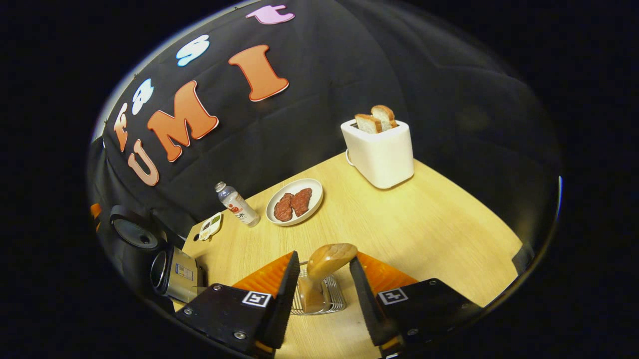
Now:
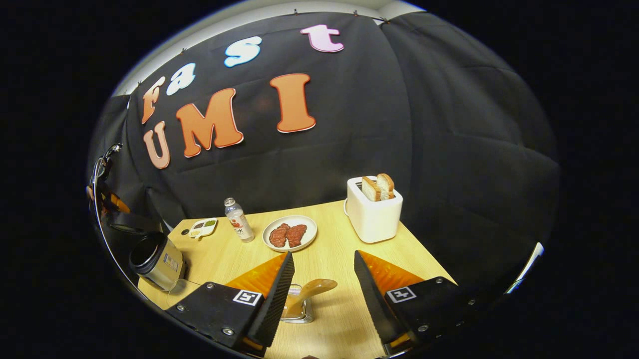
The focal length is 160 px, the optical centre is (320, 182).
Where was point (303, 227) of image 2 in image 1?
[308, 191]
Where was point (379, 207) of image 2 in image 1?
[385, 138]
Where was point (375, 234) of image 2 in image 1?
[390, 175]
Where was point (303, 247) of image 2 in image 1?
[312, 213]
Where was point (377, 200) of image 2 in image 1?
[380, 132]
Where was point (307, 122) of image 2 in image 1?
[279, 84]
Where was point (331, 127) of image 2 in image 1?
[307, 82]
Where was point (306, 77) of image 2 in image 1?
[264, 46]
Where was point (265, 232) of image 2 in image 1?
[269, 208]
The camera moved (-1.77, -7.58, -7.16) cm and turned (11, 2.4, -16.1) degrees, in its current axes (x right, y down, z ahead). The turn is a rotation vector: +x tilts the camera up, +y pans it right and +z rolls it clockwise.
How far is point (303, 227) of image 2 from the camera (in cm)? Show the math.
Same point in image 1: (308, 191)
Lens distortion: too large to triangulate
Estimated depth ≈ 56.1 cm
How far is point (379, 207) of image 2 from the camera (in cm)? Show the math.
Same point in image 1: (385, 138)
Lens distortion: too large to triangulate
Estimated depth ≈ 39.1 cm
